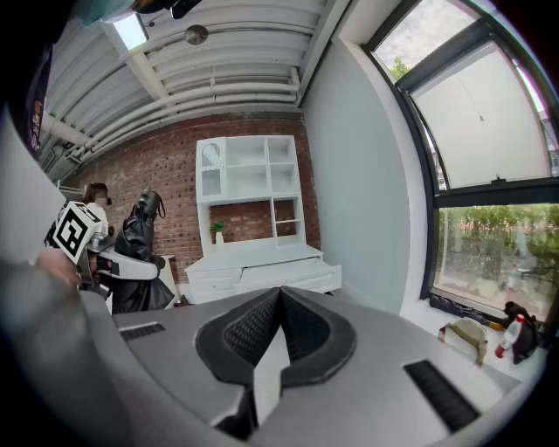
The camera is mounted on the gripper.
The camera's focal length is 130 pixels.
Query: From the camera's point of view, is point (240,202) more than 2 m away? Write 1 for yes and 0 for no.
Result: 0
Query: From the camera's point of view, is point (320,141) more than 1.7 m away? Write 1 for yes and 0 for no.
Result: 0
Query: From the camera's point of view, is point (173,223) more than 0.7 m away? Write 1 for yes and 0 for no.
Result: 1
